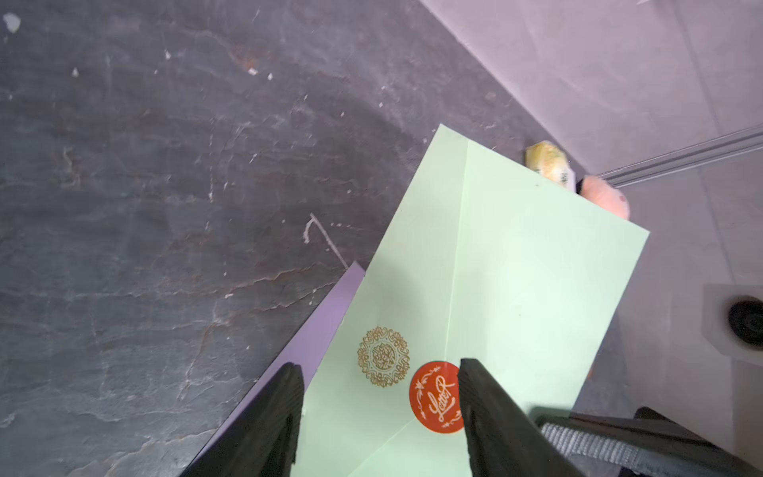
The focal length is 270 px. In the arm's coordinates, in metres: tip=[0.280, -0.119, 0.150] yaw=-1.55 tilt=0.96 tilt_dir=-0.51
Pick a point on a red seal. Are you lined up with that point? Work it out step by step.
Red seal: pixel (435, 396)
Spot straight below the gripper: (331, 366)
Gap right in the picture ≈ 0.038 m
Gap up in the picture ≈ -0.012 m
Picture right, in the arm's axes = (cos(yaw), sin(yaw)) = (cos(-1.55), sin(-1.55)) = (0.021, -1.000)
Picture up, in the arm's axes = (-sin(yaw), cos(yaw)) = (1.000, 0.021)
Move = gap right × picture right + gap up × picture up = 0.038 × (0.021, -1.000) + (-0.012) × (1.000, 0.021) = (-0.011, -0.038) m
Goal = tip + move = (0.280, -0.119) + (-0.011, -0.038) = (0.269, -0.157) m
Length of the move = √((-0.011)² + (-0.038)²) = 0.040 m
Lined up (within 0.02 m)? 0.040 ≥ 0.02, so no
